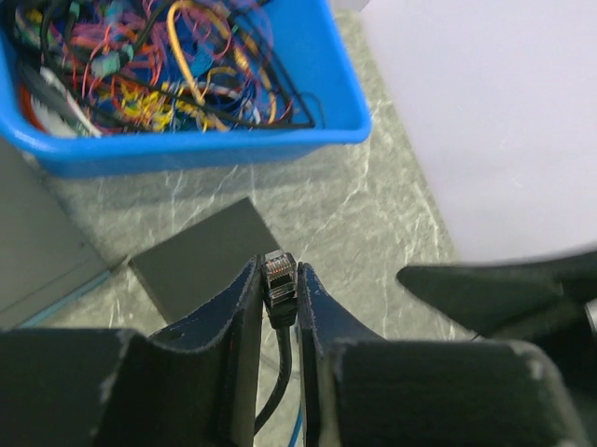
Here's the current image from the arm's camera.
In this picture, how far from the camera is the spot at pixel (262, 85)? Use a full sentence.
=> By my estimate, the spot at pixel (262, 85) is 0.526 metres from the camera.
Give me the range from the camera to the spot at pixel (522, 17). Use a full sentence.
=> The spot at pixel (522, 17) has a depth from the camera of 0.571 metres.
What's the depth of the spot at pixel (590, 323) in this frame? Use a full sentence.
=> By my estimate, the spot at pixel (590, 323) is 0.177 metres from the camera.
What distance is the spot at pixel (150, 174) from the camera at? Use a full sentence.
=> The depth of the spot at pixel (150, 174) is 0.423 metres.
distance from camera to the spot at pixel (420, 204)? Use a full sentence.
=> The spot at pixel (420, 204) appears at a camera distance of 0.699 metres.
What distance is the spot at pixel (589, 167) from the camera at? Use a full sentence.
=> The spot at pixel (589, 167) lies at roughly 0.551 metres from the camera.
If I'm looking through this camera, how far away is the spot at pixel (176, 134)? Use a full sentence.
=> The distance between the lens and the spot at pixel (176, 134) is 0.314 metres.
